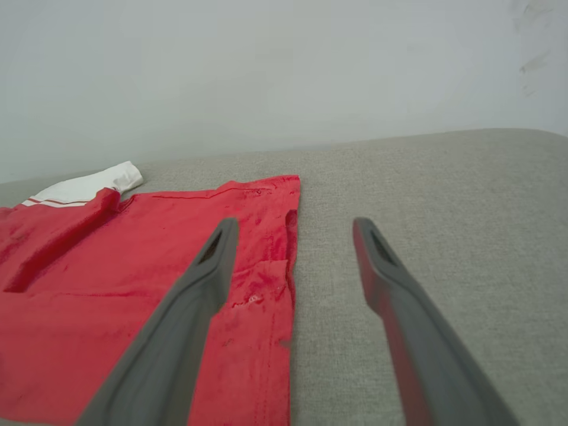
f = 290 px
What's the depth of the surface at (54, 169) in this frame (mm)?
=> 674 millimetres
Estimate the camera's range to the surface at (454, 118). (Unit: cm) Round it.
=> 53 centimetres
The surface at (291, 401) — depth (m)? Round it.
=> 0.17 metres
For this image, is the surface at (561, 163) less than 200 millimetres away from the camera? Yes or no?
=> no
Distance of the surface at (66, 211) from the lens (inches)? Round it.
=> 14 inches
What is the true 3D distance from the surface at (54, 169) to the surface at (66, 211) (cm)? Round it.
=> 44 centimetres
